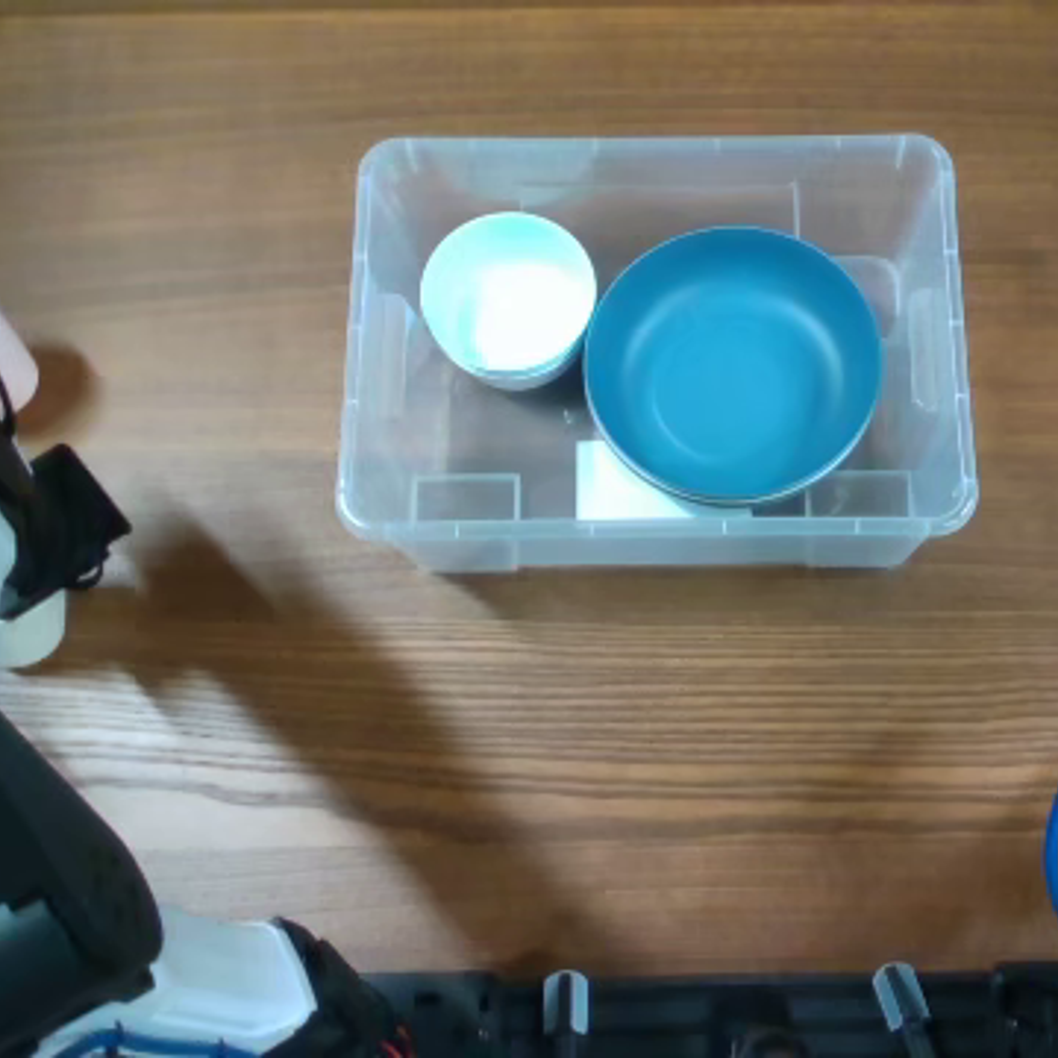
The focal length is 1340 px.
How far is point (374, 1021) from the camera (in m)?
0.735
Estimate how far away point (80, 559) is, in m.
0.783
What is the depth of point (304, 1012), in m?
0.668
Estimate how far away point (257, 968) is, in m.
0.648
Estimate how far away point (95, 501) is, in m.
0.789
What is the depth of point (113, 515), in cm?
79.0
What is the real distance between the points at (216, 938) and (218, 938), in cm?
0.4
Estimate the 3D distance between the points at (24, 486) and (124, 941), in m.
0.282
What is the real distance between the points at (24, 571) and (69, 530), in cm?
3.9
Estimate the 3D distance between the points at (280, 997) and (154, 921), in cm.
18.2
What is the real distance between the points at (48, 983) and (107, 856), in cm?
4.7
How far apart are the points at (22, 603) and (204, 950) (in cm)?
28.8
